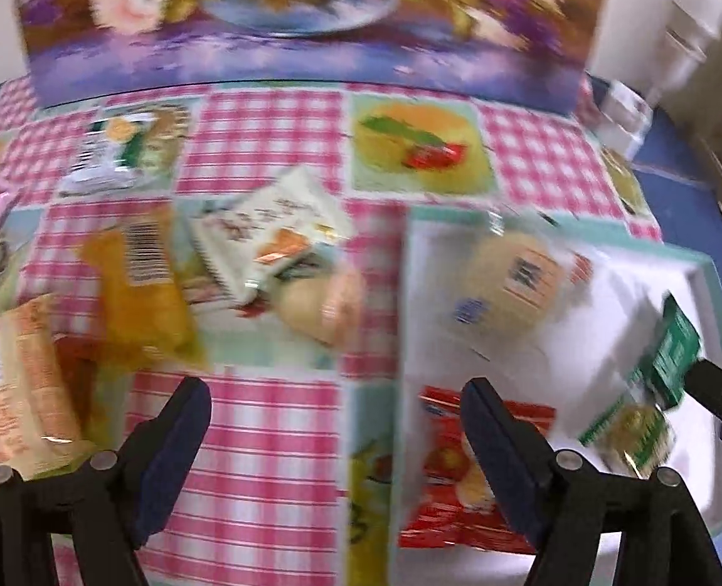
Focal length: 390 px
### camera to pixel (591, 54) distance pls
27.5 cm

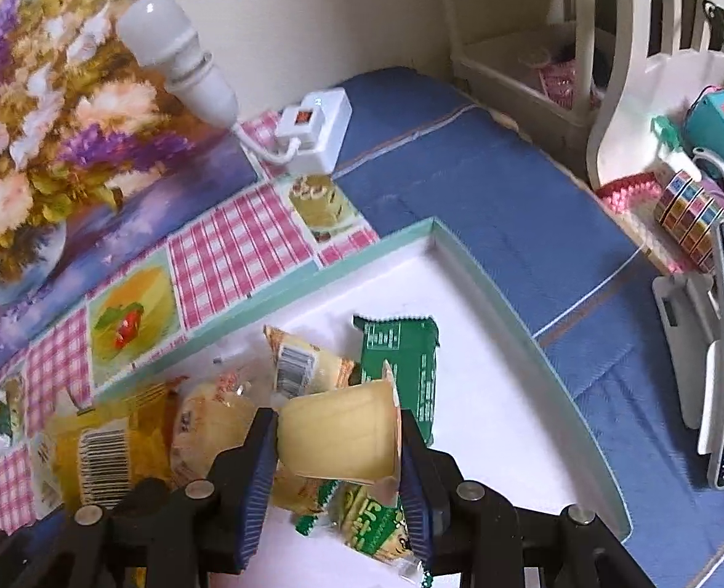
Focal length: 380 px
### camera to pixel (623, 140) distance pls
25.4 cm

